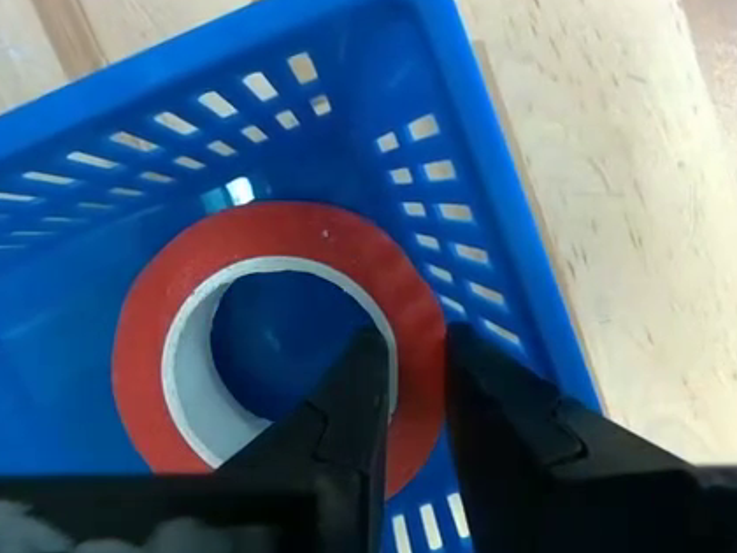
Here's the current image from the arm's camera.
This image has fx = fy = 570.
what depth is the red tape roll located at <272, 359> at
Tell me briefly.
Close to 0.133 metres.
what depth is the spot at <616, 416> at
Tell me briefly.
Close to 0.144 metres.
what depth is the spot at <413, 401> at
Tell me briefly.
Close to 0.102 metres.
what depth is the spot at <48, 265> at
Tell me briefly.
Close to 0.129 metres.
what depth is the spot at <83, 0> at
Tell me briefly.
Close to 0.120 metres.
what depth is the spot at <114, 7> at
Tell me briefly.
Close to 0.121 metres.
